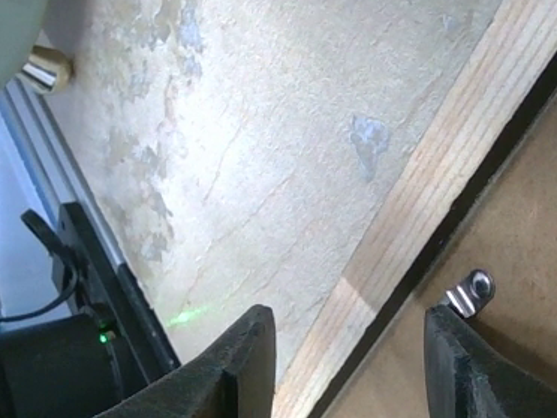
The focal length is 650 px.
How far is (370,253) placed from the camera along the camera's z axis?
0.506ft

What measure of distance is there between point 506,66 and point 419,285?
0.196 feet

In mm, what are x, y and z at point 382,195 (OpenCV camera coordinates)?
(29, -4, 175)

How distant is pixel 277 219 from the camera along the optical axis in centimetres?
22.4

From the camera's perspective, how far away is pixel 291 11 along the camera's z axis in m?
0.200

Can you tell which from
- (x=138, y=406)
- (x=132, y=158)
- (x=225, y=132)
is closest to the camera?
(x=138, y=406)

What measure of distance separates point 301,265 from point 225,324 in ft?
0.233

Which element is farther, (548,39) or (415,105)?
(415,105)

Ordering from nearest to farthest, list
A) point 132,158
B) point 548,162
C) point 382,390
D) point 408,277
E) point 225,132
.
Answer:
point 548,162, point 408,277, point 382,390, point 225,132, point 132,158

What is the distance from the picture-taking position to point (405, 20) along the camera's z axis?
16.0 centimetres

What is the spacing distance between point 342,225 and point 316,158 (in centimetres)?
2.2

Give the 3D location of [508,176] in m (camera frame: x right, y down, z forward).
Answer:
(0.047, -0.007, 0.128)

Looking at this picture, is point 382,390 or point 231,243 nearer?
point 382,390

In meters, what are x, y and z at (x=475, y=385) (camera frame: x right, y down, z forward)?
(0.029, 0.026, 0.091)

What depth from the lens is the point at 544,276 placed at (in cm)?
12.4

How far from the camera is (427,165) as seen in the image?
134 mm

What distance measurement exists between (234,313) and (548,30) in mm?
185

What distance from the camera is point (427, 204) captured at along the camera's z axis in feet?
0.446

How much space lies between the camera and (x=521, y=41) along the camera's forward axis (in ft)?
0.364

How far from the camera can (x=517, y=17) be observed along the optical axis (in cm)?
11.1

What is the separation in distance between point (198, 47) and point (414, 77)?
11.6 cm

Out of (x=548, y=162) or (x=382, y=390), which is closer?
(x=548, y=162)

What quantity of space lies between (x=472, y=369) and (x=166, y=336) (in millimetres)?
255
